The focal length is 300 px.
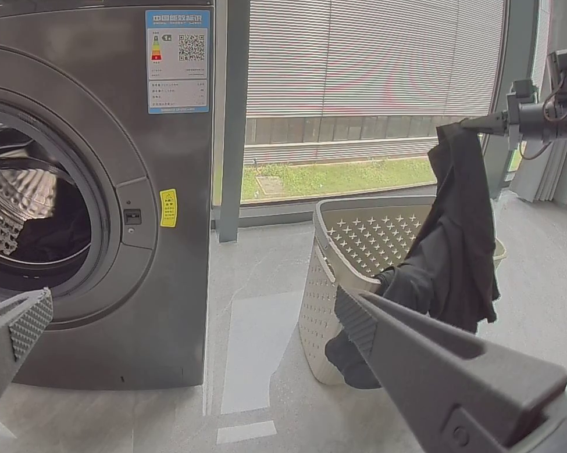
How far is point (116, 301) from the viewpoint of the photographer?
42.3 centimetres

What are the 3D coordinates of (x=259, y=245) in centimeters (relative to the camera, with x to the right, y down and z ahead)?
(-8.4, 7.0, 110.5)

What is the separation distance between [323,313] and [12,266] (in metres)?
0.595

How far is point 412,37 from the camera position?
106.0 cm

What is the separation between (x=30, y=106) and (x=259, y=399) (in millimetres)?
702

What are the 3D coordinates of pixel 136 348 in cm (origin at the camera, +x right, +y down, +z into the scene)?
(-24.3, 23.2, 49.9)

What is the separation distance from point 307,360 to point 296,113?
77.7 cm

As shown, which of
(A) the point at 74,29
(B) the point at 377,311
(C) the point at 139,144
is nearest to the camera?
(B) the point at 377,311

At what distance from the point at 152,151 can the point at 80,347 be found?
403 millimetres

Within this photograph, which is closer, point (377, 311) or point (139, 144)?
point (377, 311)

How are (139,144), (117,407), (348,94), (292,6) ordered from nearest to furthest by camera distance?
(139,144)
(117,407)
(292,6)
(348,94)

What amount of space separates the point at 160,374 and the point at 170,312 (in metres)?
0.203

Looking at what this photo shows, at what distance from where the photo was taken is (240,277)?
959mm

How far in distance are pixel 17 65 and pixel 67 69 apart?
0.058 meters

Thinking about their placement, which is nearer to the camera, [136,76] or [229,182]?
[136,76]

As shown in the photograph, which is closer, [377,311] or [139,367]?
[377,311]

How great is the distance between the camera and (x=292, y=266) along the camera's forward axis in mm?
1043

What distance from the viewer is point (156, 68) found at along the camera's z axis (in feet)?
0.841

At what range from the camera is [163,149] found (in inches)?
12.23

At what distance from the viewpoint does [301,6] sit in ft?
2.731

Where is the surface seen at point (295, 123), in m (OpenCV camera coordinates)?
(0.055, -0.367, 1.076)

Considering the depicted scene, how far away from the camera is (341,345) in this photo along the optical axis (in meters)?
0.530

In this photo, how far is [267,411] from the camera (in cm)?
64.1
